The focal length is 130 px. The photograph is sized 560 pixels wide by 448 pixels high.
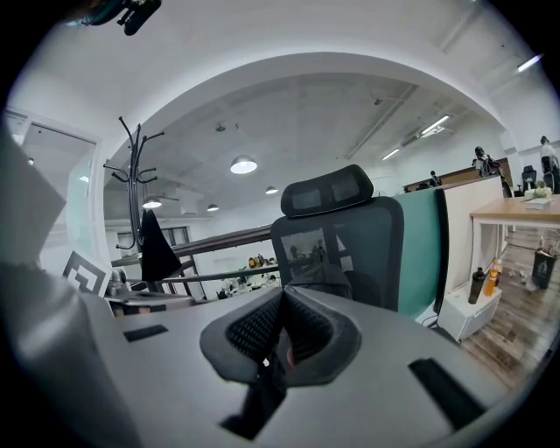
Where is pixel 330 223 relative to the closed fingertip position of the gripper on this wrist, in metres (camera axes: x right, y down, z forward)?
(0.183, -0.047, 0.384)

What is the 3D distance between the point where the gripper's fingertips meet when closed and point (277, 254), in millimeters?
464

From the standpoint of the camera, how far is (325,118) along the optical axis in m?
2.917

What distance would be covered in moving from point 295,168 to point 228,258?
15.988ft

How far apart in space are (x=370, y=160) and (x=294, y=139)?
4.143 metres

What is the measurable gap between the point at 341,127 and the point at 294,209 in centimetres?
428.4

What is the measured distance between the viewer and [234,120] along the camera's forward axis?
2372 millimetres

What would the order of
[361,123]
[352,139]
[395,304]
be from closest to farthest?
[395,304]
[361,123]
[352,139]

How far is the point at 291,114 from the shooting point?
2624 mm

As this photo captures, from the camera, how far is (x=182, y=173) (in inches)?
132.72

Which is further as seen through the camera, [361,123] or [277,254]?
[361,123]

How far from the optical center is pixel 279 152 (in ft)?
13.020

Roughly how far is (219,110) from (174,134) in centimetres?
113.4

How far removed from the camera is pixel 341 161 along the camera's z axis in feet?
16.700

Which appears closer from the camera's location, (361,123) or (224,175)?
(361,123)

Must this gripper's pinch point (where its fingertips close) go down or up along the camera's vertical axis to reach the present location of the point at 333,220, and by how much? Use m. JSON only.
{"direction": "up", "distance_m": 0.057}

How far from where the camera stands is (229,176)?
14.380 feet

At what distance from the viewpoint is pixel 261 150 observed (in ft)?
11.927

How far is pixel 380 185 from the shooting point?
204.06 inches

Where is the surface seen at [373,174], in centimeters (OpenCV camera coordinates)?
(412.3, -220.4, 528.3)

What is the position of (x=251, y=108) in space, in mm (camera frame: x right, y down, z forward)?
(-675, -2362, 2204)

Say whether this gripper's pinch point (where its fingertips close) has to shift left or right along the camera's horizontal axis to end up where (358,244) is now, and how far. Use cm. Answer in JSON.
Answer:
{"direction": "right", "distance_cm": 27.1}

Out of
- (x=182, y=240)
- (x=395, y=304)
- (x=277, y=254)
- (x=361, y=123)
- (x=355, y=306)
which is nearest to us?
(x=355, y=306)

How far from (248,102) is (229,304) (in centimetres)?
319.9

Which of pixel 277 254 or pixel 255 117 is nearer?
pixel 277 254

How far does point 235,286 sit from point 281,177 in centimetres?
532.7

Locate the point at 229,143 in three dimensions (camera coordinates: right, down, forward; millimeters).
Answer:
(-1394, -2025, 2963)
